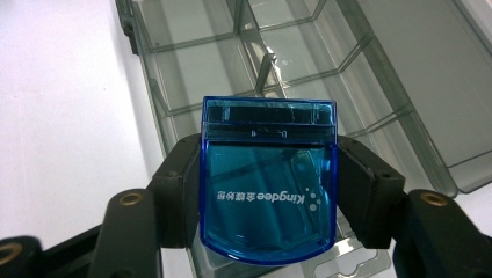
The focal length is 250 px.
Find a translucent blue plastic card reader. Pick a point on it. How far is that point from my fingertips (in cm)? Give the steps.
Where the fingertips would meet: at (265, 153), depth ≈ 11.2 cm
Translucent blue plastic card reader: at (268, 154), depth ≈ 8.4 cm
Ahead = object depth - fingertip depth = 8.4 - 11.2 = -2.8 cm
Right of the fingertips ≈ -0.1 cm
Down from the fingertips ≈ -0.1 cm
Straight-line distance = √(ahead² + right² + down²) = √((-2.8)² + (-0.1)² + (-0.1)²) = 2.8 cm
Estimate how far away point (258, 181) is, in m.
0.083
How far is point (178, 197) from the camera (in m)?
0.068
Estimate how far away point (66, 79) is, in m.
0.163
